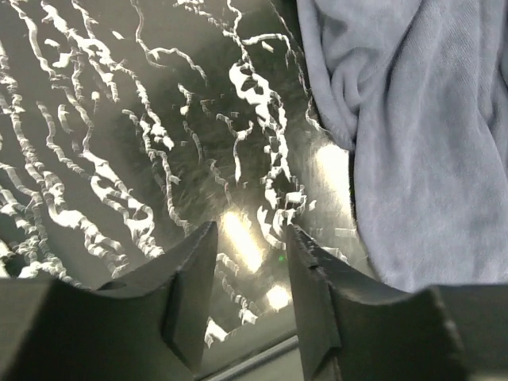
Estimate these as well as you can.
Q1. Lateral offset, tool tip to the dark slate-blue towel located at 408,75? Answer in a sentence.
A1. In the left-right direction, the dark slate-blue towel located at 408,75 is displaced from the claw by 11.4 cm to the right.

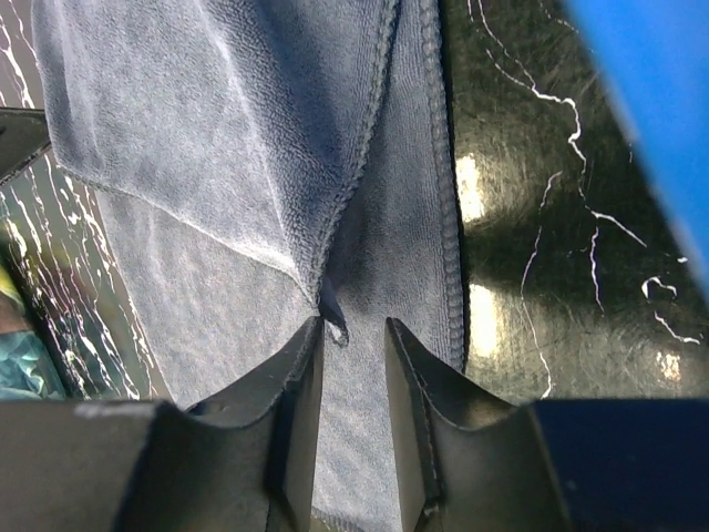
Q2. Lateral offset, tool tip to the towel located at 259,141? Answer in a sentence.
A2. In the left-right direction, the towel located at 259,141 is displaced from the claw by 3.5 cm to the left.

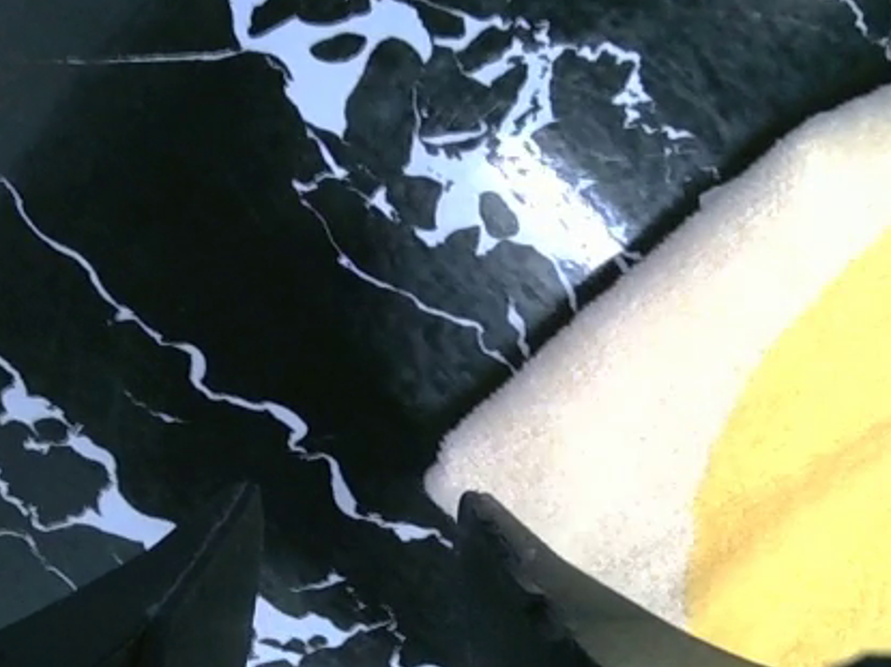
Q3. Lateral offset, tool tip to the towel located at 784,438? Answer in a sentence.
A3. In the left-right direction, the towel located at 784,438 is displaced from the claw by 8.8 cm to the right.

